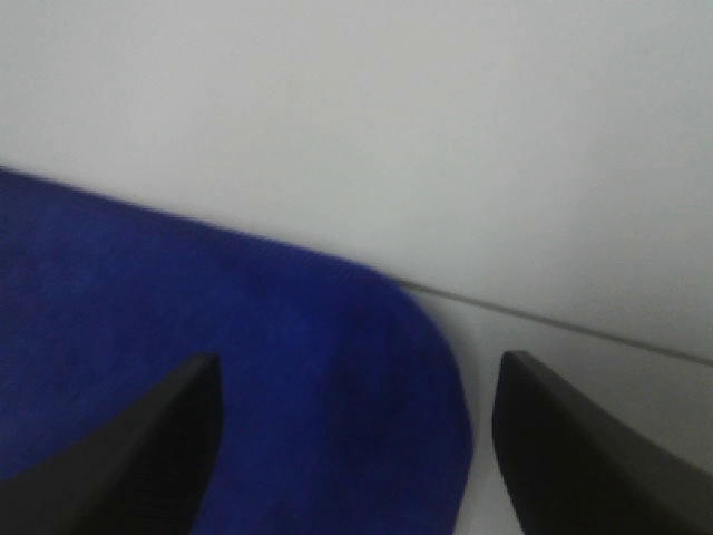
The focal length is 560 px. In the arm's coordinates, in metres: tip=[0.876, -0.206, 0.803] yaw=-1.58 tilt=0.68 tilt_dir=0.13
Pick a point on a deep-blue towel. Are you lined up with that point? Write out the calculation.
Deep-blue towel: pixel (348, 426)
Spot straight below the gripper: (374, 405)
Error right in the picture: about -0.009 m
Error up in the picture: about -0.007 m
Picture right, in the arm's axes = (cos(yaw), sin(yaw)) = (cos(-1.58), sin(-1.58)) = (-0.009, -1.000)
Picture up, in the arm's axes = (-sin(yaw), cos(yaw)) = (1.000, -0.009)
Move = error right * picture right + error up * picture up = -0.009 * (-0.009, -1.000) + (-0.007) * (1.000, -0.009) = (-0.007, 0.009) m
Goal = tip + move = (0.876, -0.206) + (-0.007, 0.009) = (0.869, -0.197) m
Distance to move = sqrt((-0.007)^2 + 0.009^2) = 0.011 m
Lined up (within 0.02 m)? 0.011 < 0.02, so yes
